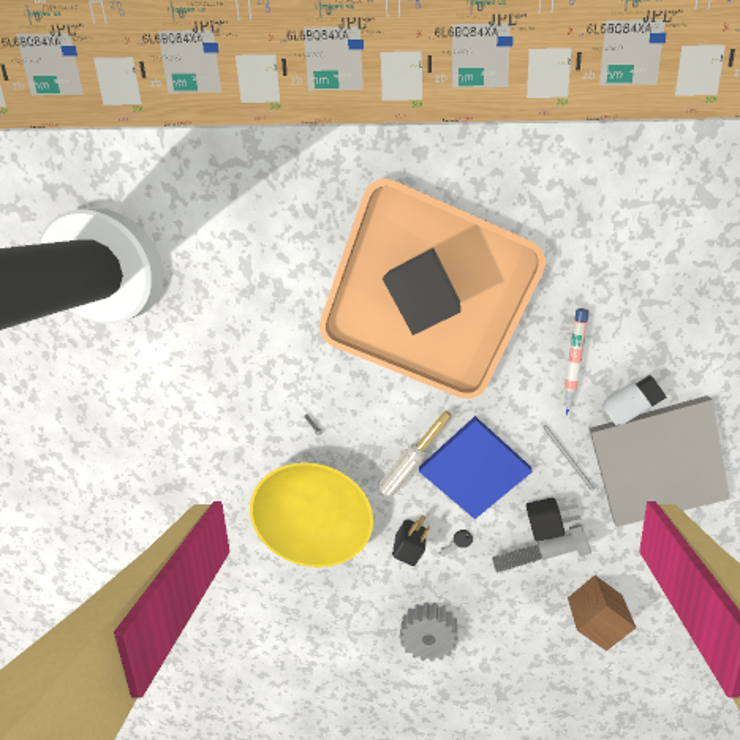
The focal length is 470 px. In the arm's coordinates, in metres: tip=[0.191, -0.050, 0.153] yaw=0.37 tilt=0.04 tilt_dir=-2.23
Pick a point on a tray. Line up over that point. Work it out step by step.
Tray: pixel (473, 269)
Spot straight below the gripper: (446, 318)
Offset right in the image ≈ 0.020 m
Offset up in the image ≈ 0.031 m
Image right, in the arm's axes = (cos(yaw), sin(yaw)) = (cos(0.37), sin(0.37)) = (0.932, 0.362)
Image up, in the arm's axes = (-sin(yaw), cos(yaw)) = (-0.362, 0.932)
Move = offset right × image right + offset up × image up = 0.020 × (0.932, 0.362) + 0.031 × (-0.362, 0.932) = (0.007, 0.036) m
New position = tip + move = (0.191, -0.050) + (0.007, 0.036) = (0.198, -0.014) m
Length of the move = √(0.007² + 0.036²) = 0.037 m
Already lined up (within 0.02 m)? 0.037 ≥ 0.02, so no
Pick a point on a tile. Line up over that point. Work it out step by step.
Tile: pixel (475, 468)
Spot straight below the gripper: (446, 318)
Offset right in the image ≈ 0.027 m
Offset up in the image ≈ -0.148 m
Image right, in the arm's axes = (cos(yaw), sin(yaw)) = (cos(0.37), sin(0.37)) = (0.932, 0.362)
Image up, in the arm's axes = (-sin(yaw), cos(yaw)) = (-0.362, 0.932)
Move = offset right × image right + offset up × image up = 0.027 × (0.932, 0.362) + (-0.148) × (-0.362, 0.932) = (0.079, -0.128) m
New position = tip + move = (0.191, -0.050) + (0.079, -0.128) = (0.270, -0.178) m
Length of the move = √(0.079² + (-0.128)²) = 0.150 m
Already lined up (within 0.02 m)? 0.150 ≥ 0.02, so no
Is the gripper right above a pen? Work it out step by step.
Pen: pixel (576, 354)
Spot straight below the gripper: (446, 318)
Offset right in the image ≈ 0.107 m
Offset up in the image ≈ -0.037 m
Image right, in the arm's axes = (cos(yaw), sin(yaw)) = (cos(0.37), sin(0.37)) = (0.932, 0.362)
Image up, in the arm's axes = (-sin(yaw), cos(yaw)) = (-0.362, 0.932)
Move = offset right × image right + offset up × image up = 0.107 × (0.932, 0.362) + (-0.037) × (-0.362, 0.932) = (0.113, 0.004) m
New position = tip + move = (0.191, -0.050) + (0.113, 0.004) = (0.304, -0.046) m
Length of the move = √(0.113² + 0.004²) = 0.113 m
Lined up (within 0.02 m)? 0.113 ≥ 0.02, so no
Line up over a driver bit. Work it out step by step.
Driver bit: pixel (568, 457)
Spot straight below the gripper: (446, 318)
Offset right in the image ≈ 0.112 m
Offset up in the image ≈ -0.138 m
Image right, in the arm's axes = (cos(yaw), sin(yaw)) = (cos(0.37), sin(0.37)) = (0.932, 0.362)
Image up, in the arm's axes = (-sin(yaw), cos(yaw)) = (-0.362, 0.932)
Move = offset right × image right + offset up × image up = 0.112 × (0.932, 0.362) + (-0.138) × (-0.362, 0.932) = (0.154, -0.088) m
New position = tip + move = (0.191, -0.050) + (0.154, -0.088) = (0.345, -0.138) m
Length of the move = √(0.154² + (-0.088)²) = 0.177 m
Already lined up (within 0.02 m)? 0.177 ≥ 0.02, so no
